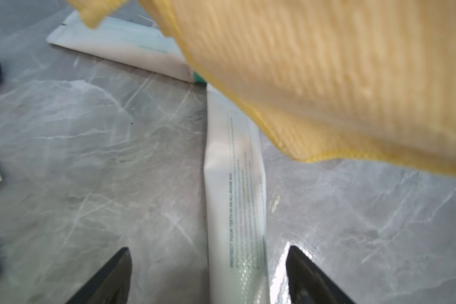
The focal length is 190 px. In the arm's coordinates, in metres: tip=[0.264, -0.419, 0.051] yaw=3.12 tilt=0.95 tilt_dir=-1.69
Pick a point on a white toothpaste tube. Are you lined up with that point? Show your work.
White toothpaste tube: pixel (234, 164)
Spot straight below the gripper: (205, 256)
Offset right in the image ≈ 0.018 m
Offset up in the image ≈ 0.053 m
Image right, in the arm's axes = (cos(yaw), sin(yaw)) = (cos(3.12), sin(3.12)) = (-1.000, 0.022)
Image up, in the arm's axes = (-sin(yaw), cos(yaw)) = (-0.022, -1.000)
Move = offset right * image right + offset up * image up = 0.018 * (-1.000, 0.022) + 0.053 * (-0.022, -1.000) = (-0.019, -0.053) m
New position = tip + move = (0.264, -0.419) + (-0.019, -0.053) = (0.245, -0.472) m
Length of the move = sqrt((-0.019)^2 + (-0.053)^2) = 0.056 m
Lined up (within 0.02 m)? 0.056 >= 0.02, so no
